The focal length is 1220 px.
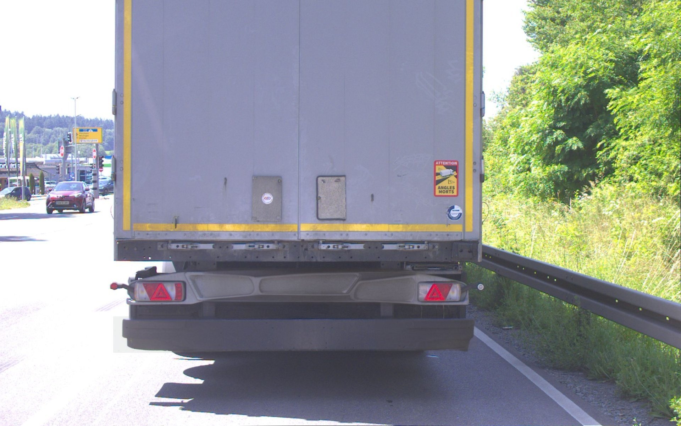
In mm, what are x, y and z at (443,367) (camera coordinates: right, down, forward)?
(907, 1362, 10513)

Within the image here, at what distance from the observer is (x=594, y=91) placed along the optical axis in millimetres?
28576

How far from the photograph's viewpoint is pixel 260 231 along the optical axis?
27.2 ft

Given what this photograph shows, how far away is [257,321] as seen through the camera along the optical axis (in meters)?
9.42

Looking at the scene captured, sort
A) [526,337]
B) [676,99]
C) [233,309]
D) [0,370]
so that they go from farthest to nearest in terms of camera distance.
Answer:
[676,99] > [526,337] > [0,370] > [233,309]

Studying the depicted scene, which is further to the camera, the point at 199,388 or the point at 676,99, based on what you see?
the point at 676,99

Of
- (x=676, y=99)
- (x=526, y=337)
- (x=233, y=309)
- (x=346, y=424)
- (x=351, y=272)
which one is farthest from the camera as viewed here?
(x=676, y=99)

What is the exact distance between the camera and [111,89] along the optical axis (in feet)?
27.5

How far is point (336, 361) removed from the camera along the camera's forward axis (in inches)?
421

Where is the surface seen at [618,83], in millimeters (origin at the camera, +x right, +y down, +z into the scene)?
(6540, -2901, 28388)

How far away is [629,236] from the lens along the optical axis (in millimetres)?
19009

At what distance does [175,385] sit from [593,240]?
1403cm

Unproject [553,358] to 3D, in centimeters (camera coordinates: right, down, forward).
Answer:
(184, 127, 1040)

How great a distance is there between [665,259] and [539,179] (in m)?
11.7

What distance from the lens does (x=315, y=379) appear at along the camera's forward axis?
31.8ft

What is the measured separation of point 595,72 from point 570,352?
1918cm

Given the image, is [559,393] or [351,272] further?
[351,272]

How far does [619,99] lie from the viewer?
2892 centimetres

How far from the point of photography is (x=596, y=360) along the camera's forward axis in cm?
1020

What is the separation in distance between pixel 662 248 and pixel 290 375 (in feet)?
32.5

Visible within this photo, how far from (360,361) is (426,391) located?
1.90m

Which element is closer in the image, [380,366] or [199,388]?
[199,388]

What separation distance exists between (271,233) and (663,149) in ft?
61.5
